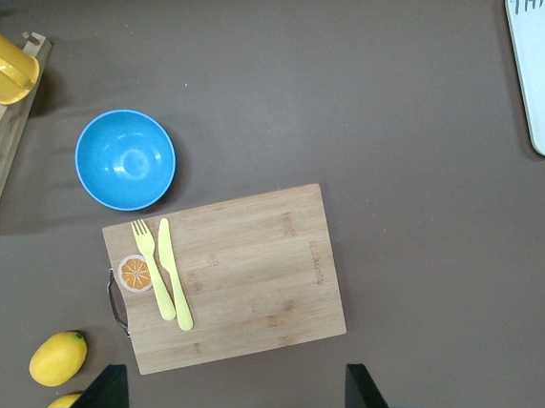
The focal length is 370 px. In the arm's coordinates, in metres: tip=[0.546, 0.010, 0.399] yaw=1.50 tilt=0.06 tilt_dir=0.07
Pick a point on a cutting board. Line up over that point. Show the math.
Cutting board: pixel (254, 256)
Where the gripper would land: (251, 236)
Error right in the picture ≈ 0.003 m
Error up in the picture ≈ -0.032 m
Picture right, in the arm's axes = (cos(yaw), sin(yaw)) = (cos(1.50), sin(1.50)) = (0.071, 0.997)
Picture up, in the arm's axes = (-sin(yaw), cos(yaw)) = (-0.997, 0.071)
Move = error right × picture right + error up × picture up = 0.003 × (0.071, 0.997) + (-0.032) × (-0.997, 0.071) = (0.032, 0.001) m
Goal = tip + move = (0.546, 0.010) + (0.032, 0.001) = (0.578, 0.011) m
Distance to move = √(0.032² + 0.001²) = 0.032 m
Lined up before moving (within 0.02 m)? 0.032 ≥ 0.02, so no
